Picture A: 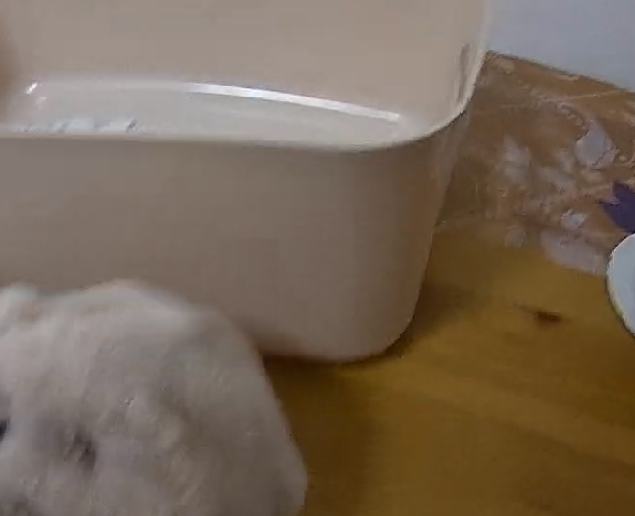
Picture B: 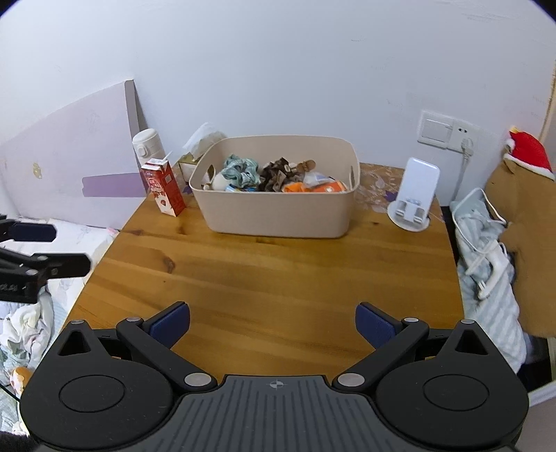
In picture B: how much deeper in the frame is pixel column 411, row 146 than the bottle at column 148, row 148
Roughly 0.091 m.
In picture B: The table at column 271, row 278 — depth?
Roughly 0.427 m.
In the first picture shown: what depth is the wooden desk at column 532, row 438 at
Roughly 0.264 m.
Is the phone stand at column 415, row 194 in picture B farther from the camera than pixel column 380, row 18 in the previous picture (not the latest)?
Yes.
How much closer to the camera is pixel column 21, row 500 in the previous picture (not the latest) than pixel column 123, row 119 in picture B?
0.509 m.
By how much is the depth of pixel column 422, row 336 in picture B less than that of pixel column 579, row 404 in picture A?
0.202 m.
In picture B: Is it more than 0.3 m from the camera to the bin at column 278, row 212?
Yes.
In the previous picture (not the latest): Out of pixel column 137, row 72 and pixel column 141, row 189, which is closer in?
Pixel column 141, row 189.
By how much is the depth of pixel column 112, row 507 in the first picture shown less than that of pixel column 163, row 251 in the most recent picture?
0.371 m.
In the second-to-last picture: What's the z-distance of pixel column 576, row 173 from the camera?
Roughly 0.386 m.
